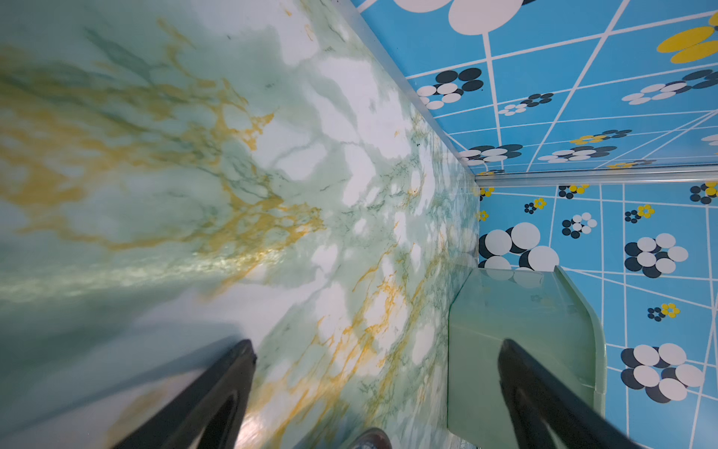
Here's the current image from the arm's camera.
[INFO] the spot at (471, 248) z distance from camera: 65.0 centimeters.
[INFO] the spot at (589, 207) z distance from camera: 71.1 centimeters.
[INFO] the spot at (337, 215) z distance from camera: 14.6 centimeters.
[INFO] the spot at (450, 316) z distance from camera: 41.4 centimeters.
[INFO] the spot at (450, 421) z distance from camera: 41.7 centimeters.
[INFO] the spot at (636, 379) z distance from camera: 64.7 centimeters.
